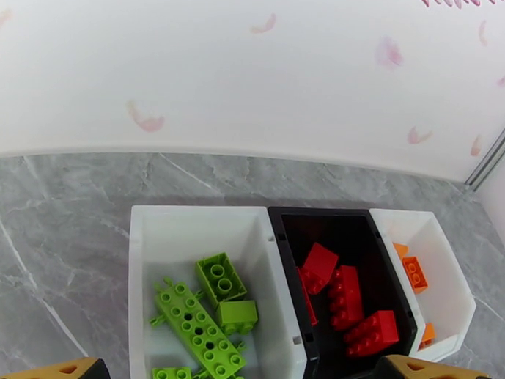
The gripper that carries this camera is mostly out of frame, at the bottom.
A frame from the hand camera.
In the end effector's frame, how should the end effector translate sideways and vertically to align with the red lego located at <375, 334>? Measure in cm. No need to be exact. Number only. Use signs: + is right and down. 12, 11
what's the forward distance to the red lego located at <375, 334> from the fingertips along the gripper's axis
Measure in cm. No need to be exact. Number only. 12
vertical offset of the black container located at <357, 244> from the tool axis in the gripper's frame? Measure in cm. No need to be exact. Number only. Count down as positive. 8
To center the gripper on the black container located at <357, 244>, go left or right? right
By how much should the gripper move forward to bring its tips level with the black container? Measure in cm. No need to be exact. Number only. 22
